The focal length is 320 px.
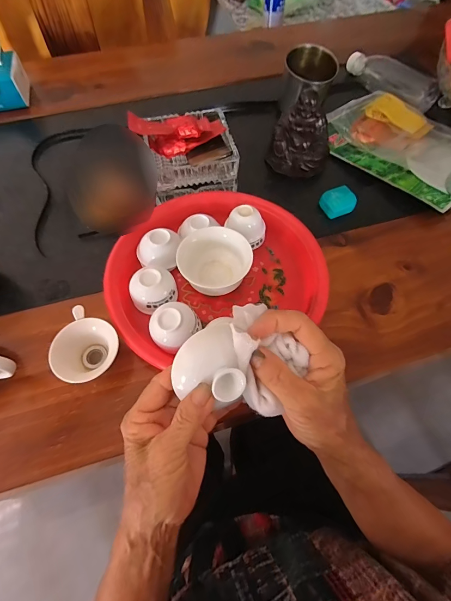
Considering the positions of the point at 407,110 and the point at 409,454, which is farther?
the point at 409,454

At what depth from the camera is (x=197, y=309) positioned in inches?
15.08

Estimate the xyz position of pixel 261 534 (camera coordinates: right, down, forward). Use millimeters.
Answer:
(42, 278, 380)

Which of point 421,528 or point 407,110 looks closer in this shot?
point 421,528

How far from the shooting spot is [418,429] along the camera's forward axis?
1.01 metres

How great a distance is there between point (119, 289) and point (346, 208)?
1.066 ft

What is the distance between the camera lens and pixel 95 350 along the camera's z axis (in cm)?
35.8

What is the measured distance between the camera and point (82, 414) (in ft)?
1.07

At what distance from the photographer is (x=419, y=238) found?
1.386 feet

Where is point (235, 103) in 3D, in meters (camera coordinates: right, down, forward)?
(0.018, -0.367, 0.595)

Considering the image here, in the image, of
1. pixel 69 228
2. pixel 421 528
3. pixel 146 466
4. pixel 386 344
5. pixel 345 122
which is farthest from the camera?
pixel 345 122

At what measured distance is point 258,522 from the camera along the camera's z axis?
399mm

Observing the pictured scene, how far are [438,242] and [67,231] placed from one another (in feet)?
1.67

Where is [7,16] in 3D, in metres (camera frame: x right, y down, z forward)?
(-0.798, -1.039, 1.170)

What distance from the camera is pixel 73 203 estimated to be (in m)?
0.47

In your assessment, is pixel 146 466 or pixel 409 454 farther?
pixel 409 454

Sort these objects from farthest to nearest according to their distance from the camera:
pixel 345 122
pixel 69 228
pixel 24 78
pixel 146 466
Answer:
1. pixel 24 78
2. pixel 345 122
3. pixel 69 228
4. pixel 146 466

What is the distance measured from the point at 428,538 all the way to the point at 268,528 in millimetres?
184

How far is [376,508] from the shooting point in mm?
268

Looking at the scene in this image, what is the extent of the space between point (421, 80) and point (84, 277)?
0.64 m

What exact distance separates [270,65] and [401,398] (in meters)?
1.05

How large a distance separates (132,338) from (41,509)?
884mm

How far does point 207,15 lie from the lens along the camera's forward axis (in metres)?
1.30
